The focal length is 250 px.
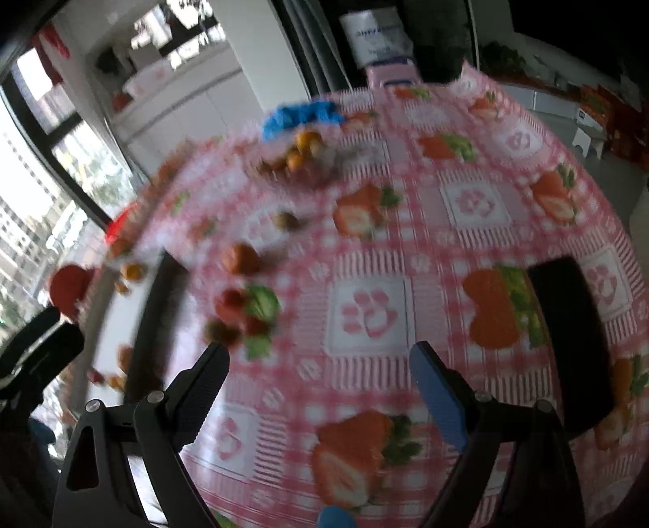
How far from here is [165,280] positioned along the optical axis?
0.298 m

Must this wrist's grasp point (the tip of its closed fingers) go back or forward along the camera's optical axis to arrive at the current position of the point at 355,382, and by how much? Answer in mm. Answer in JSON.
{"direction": "forward", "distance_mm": 51}

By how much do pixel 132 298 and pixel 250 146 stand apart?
0.374 m

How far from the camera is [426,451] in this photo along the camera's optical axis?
5.33 inches

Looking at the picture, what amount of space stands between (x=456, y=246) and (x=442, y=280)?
41 mm

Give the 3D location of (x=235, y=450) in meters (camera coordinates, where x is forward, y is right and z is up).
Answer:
(0.173, -0.073, -0.153)

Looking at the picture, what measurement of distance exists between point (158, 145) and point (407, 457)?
6.500 feet

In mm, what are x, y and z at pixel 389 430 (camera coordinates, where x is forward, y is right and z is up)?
(152, 52, -111)

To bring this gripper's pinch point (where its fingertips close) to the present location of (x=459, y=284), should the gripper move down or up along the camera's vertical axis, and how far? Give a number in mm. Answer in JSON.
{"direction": "up", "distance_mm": 30}

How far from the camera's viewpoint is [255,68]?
0.882 m

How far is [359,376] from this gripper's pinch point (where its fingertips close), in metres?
0.072

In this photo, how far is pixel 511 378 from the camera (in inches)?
5.45

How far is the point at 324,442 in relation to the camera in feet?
0.530

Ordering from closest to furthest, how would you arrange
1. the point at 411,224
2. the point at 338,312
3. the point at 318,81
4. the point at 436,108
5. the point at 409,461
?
the point at 409,461 < the point at 338,312 < the point at 411,224 < the point at 436,108 < the point at 318,81

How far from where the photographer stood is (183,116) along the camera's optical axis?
1.166 m

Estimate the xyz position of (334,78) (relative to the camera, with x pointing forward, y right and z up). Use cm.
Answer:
(93.0, 8.1, 96.6)

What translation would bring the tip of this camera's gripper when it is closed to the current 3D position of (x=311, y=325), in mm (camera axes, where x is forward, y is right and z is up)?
(87, -7, -5)

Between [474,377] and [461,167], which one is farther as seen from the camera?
[461,167]

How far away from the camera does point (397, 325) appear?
192 millimetres

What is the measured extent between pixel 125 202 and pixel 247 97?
4.399 feet

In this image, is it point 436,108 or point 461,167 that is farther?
point 436,108

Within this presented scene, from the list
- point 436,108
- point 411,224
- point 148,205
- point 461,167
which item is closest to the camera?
point 411,224

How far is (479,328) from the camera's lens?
0.168m

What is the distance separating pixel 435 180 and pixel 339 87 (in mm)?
1088

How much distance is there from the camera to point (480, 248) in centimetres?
20.1

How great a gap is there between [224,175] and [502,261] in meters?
0.460

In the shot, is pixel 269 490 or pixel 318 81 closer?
pixel 269 490
